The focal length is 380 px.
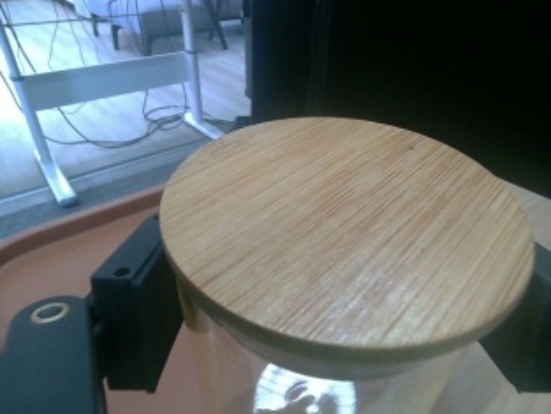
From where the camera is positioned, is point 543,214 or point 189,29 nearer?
point 543,214

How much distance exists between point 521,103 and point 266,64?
3.258 feet

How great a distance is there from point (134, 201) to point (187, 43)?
5.926 ft

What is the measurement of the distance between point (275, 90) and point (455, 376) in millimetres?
1518

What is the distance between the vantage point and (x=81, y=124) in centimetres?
204.4

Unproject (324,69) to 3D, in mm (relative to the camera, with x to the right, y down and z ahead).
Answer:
(181, -503, 1393)

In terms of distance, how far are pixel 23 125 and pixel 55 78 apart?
28.33 inches

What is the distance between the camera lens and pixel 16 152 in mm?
1834

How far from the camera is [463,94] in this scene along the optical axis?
967 mm

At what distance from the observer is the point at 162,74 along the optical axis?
1.82 meters

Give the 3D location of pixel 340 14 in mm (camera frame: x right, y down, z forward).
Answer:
(217, -637, 1257)

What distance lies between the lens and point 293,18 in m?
1.50

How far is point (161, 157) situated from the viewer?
73.07 inches

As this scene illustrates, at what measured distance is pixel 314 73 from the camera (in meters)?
1.44

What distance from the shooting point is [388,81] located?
3.828 ft

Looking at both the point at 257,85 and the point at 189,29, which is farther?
the point at 189,29

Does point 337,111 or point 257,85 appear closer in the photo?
point 337,111
